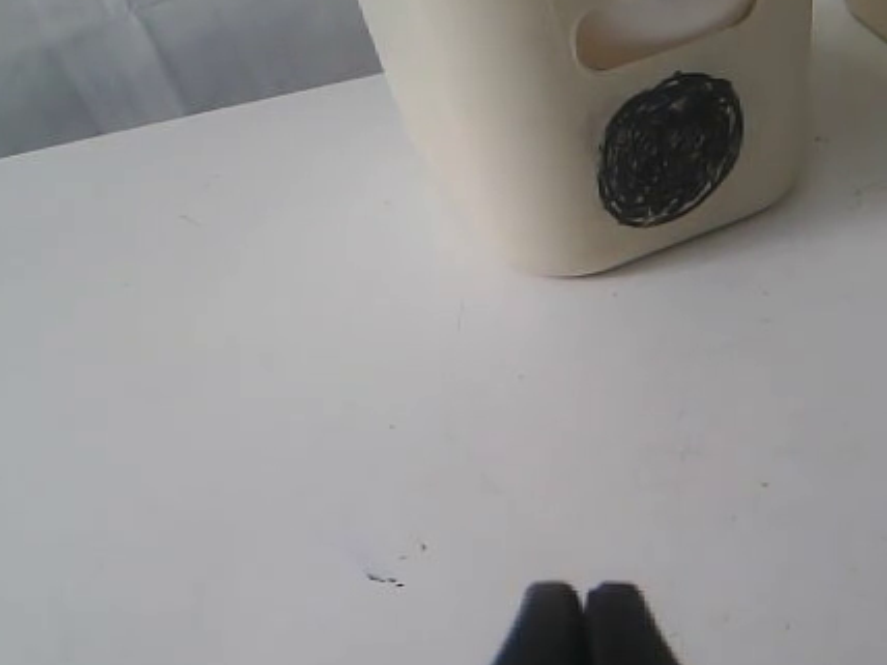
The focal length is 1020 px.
> Is the 8.6 cm finger gap wide enough to fit the black scribbled circle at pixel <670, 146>? Write 1 for yes and 0 for no.
1
> In this wrist photo, which way must the black scribbled circle be shifted sideways to sit at the horizontal centre?
left
> Should the circle bin at pixel <587, 146> be slid right or left to be centred horizontally, assuming the camera doesn't move?
left
